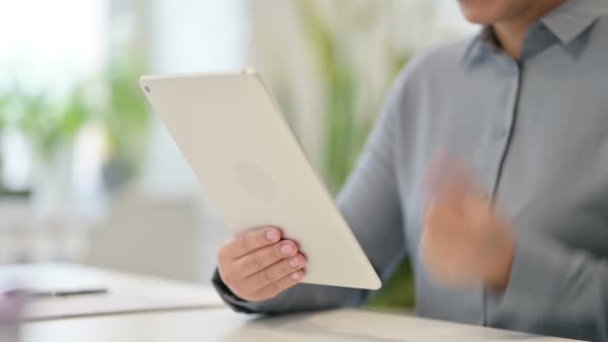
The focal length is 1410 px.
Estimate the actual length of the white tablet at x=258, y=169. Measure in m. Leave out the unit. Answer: 0.28
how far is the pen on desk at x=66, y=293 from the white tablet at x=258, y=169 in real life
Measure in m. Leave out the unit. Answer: 0.47
